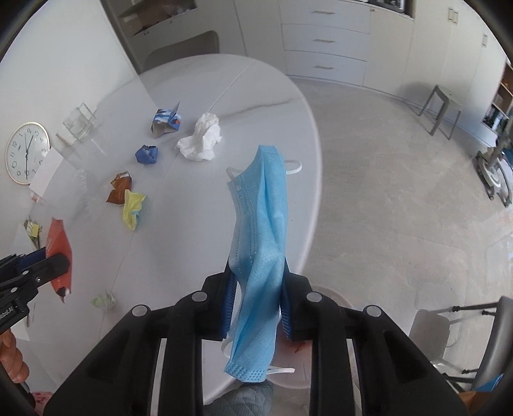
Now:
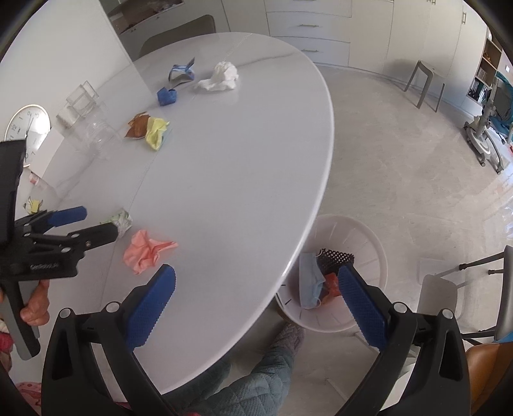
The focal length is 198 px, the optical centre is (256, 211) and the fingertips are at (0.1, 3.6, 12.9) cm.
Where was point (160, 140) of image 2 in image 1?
[135, 220]
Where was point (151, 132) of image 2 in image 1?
[127, 208]
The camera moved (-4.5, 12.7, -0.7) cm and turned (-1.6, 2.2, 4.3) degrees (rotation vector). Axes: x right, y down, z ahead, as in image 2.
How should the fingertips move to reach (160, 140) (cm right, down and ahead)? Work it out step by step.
In image 1: (135, 220)
Lens distortion: too large to triangulate
Estimated depth: about 25.3 cm
Right of the camera: about -14.1 cm
Down from the camera: about -10.5 cm
From the fingertips = (right, down, depth) - fingertips = (-14.1, -10.5, 25.3) - (0.1, 3.6, 12.9) = (-14.2, -14.1, 12.4) cm
Is that point where the fingertips would close? no
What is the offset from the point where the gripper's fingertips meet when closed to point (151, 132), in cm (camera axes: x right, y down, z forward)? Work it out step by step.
In image 1: (127, 208)
Lens distortion: too large to triangulate
Estimated depth: about 25.7 cm
Right of the camera: about -16.2 cm
Down from the camera: about -12.3 cm
From the fingertips = (right, down, depth) - fingertips = (-16.2, -12.3, 25.7) - (0.1, 3.6, 12.9) = (-16.3, -15.9, 12.8) cm
Is that point where the fingertips would close? no
